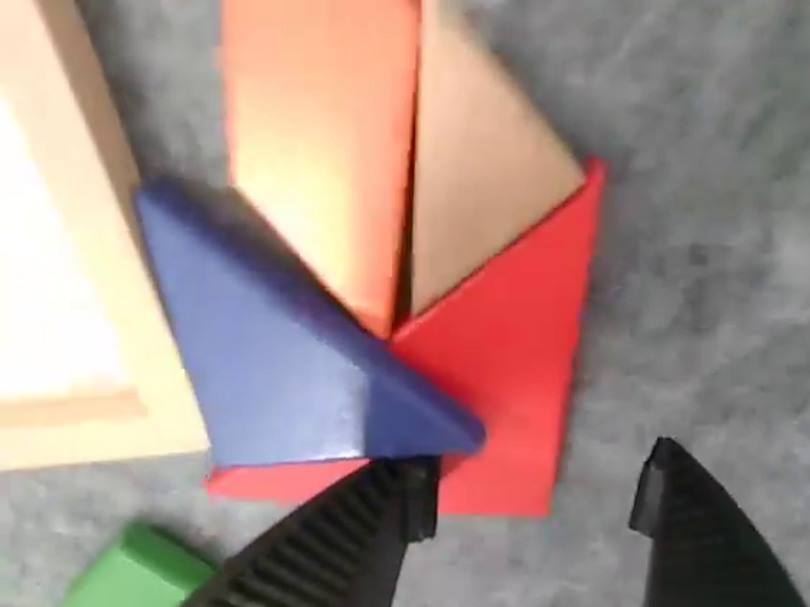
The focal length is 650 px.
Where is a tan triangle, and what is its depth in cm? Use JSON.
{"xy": [495, 169], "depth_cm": 9.3}
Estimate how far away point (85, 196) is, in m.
0.098
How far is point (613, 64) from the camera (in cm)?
9.1
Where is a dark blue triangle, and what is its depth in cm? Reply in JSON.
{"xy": [296, 385], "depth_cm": 11.0}
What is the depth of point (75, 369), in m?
0.120
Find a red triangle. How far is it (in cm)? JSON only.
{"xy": [497, 342], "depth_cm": 10.9}
